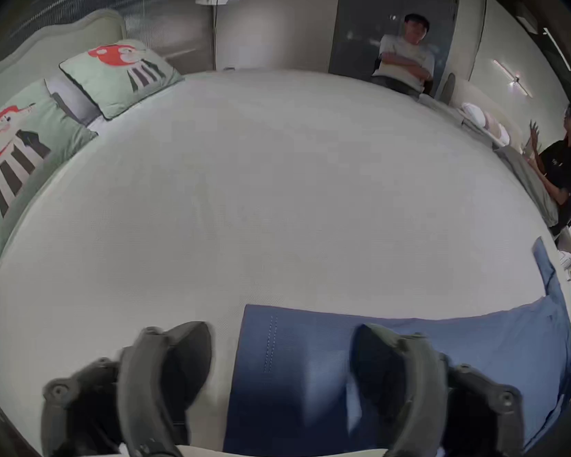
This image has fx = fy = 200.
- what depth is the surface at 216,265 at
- Seen from the camera, the surface at 216,265 lies at a depth of 125 mm.
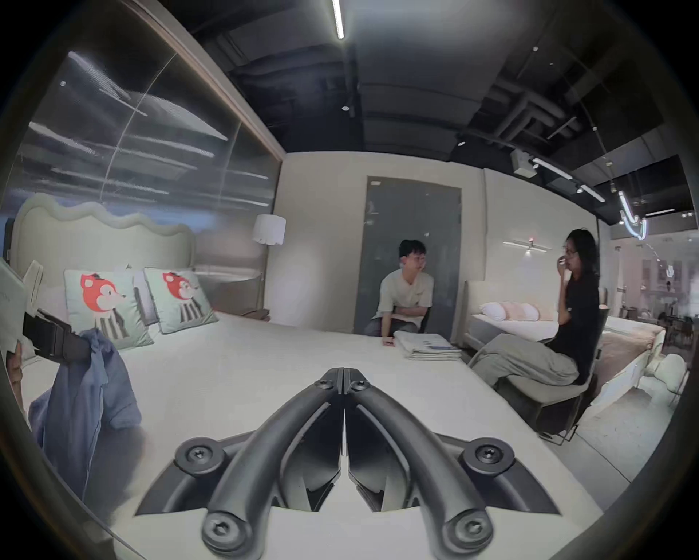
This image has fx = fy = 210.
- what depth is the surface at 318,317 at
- Seen from the camera, the surface at 318,317 lies at a depth of 2884 mm.
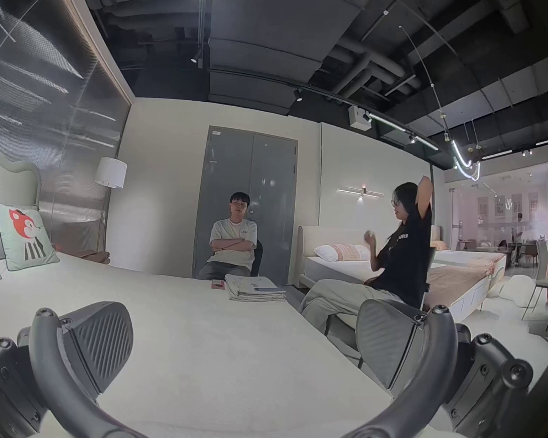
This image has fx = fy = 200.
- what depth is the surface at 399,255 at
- Seen from the camera, the surface at 399,255 lies at a depth of 1037 mm.
